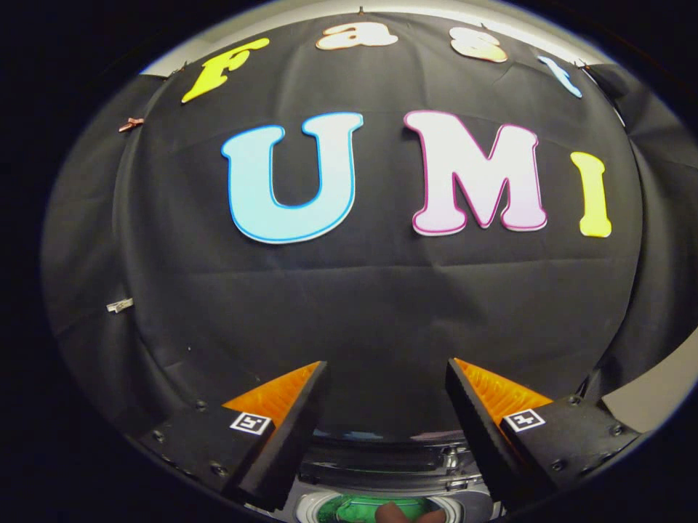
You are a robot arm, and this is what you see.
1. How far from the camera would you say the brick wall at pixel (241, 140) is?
no brick wall visible
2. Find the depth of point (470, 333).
about 48.4 centimetres
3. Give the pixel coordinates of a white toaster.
can't see any white toaster
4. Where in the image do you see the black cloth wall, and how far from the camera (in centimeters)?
(384, 306), 48.9 centimetres
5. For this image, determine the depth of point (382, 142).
about 43.0 centimetres
